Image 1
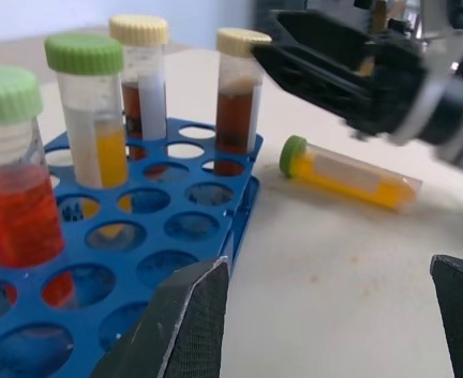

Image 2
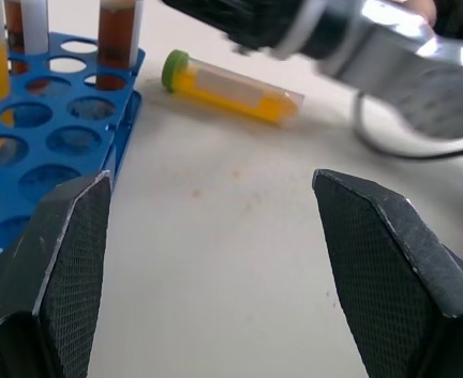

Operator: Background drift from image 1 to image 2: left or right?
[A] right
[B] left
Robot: B
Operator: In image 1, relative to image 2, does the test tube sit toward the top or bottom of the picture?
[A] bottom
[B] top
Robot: A
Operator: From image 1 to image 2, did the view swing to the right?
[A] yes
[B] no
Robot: A
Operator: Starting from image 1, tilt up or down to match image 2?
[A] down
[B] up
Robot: A
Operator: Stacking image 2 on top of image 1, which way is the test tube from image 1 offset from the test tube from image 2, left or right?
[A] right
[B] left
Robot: A
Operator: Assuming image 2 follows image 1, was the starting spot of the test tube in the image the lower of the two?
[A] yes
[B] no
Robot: A
